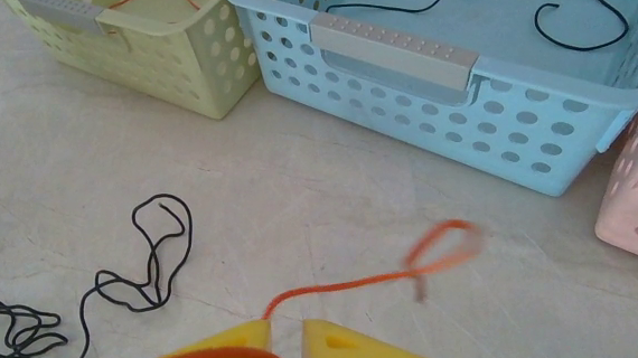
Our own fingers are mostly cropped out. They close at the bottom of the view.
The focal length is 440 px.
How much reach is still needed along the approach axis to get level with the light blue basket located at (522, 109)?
about 11.9 cm
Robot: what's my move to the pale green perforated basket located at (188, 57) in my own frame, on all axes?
left 5.5 cm, up 2.2 cm, forward 19.1 cm
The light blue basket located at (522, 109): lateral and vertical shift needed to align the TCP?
right 10.5 cm, up 1.4 cm
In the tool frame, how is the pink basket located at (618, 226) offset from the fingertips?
right 15.0 cm, down 3.4 cm, forward 9.8 cm
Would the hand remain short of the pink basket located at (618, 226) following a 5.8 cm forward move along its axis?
yes
